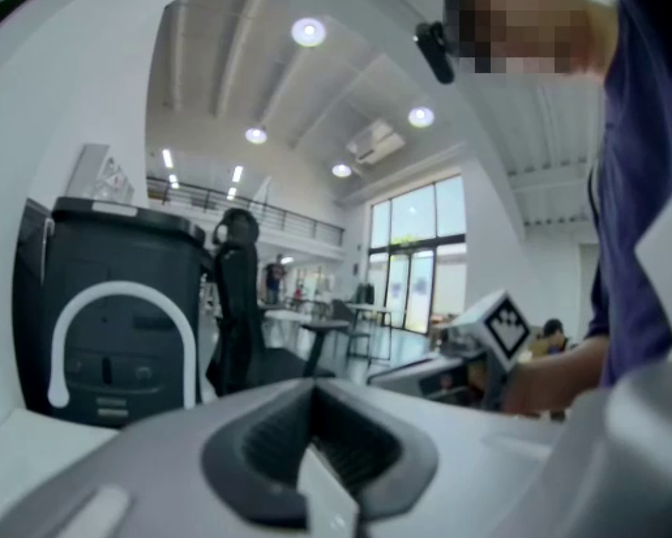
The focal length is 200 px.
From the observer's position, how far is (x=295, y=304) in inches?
200.34

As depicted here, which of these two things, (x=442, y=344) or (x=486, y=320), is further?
(x=442, y=344)

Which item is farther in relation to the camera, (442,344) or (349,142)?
(349,142)

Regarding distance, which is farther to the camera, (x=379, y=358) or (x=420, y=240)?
(x=420, y=240)

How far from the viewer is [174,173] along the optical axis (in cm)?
406.3

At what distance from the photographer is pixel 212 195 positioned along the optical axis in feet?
15.956

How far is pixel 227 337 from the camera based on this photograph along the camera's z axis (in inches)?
27.64

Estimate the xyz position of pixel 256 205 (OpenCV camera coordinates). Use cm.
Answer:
(-234.8, -194.4, 548.7)

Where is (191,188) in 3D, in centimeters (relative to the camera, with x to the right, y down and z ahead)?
(-394.4, -233.7, 443.3)

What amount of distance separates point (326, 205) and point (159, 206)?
5.168 metres

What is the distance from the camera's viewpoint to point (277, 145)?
5384 mm

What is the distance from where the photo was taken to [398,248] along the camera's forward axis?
5708mm

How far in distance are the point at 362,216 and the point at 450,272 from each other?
11.401 feet

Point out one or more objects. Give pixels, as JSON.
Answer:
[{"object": "faucet", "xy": [118, 290]}]

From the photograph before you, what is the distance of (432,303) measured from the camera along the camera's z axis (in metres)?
4.677

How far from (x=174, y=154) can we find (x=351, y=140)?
4894mm

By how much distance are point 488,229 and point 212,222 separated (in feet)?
22.127

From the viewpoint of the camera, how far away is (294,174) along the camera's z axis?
5890mm
